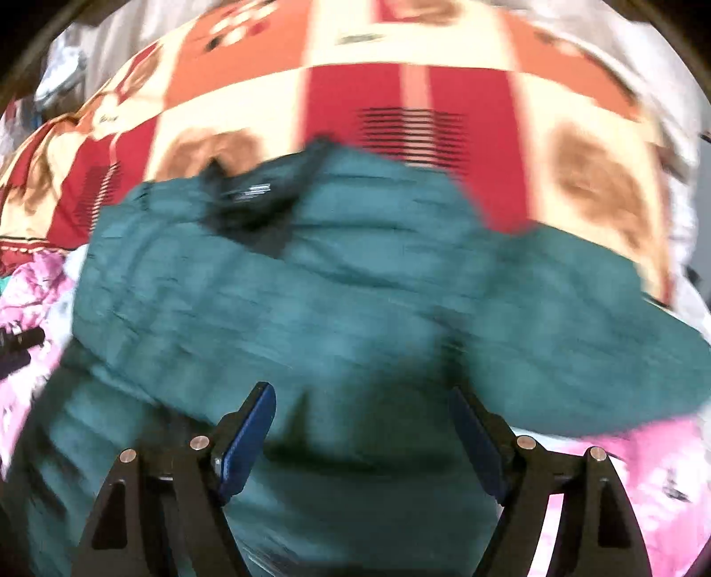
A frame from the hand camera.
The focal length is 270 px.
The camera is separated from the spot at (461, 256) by 8.4 inches.
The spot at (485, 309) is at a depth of 7.3 inches.
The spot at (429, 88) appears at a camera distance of 8.7 inches.
